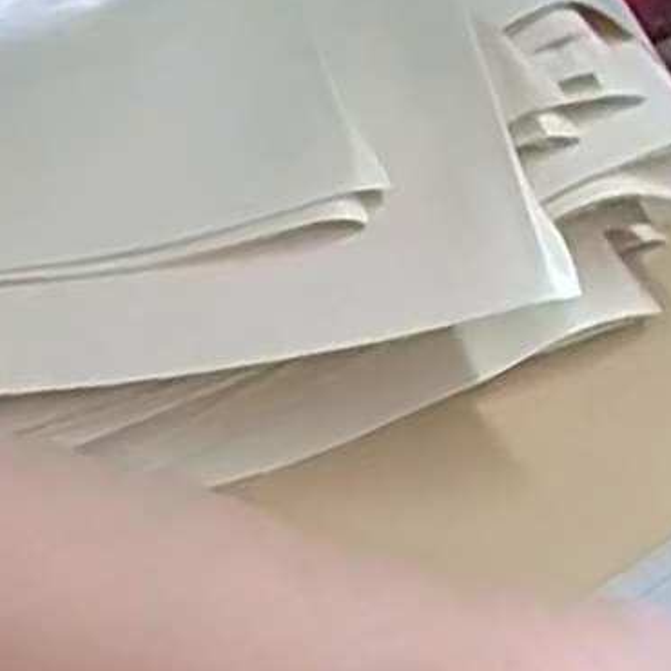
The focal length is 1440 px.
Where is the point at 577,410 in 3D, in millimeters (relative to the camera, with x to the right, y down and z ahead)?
(82, 26, 485)

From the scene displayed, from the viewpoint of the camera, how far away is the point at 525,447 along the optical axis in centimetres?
47.9

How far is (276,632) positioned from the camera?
0.769 ft

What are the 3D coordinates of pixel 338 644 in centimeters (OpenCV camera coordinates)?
(0.1, 5.0, 23.5)

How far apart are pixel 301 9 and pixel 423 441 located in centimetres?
16.2

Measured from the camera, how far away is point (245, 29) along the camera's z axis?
1.756 feet

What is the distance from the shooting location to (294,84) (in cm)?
53.6

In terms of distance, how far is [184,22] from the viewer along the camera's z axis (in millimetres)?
547

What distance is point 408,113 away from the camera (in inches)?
18.81

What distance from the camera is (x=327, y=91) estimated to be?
51.8 centimetres

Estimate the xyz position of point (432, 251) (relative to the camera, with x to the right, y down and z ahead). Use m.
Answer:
(0.030, -0.026, 0.441)

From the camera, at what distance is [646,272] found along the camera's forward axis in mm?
526

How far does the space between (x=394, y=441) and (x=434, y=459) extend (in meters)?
0.01

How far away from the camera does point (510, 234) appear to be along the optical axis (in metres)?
0.43

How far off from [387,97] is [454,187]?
51 mm
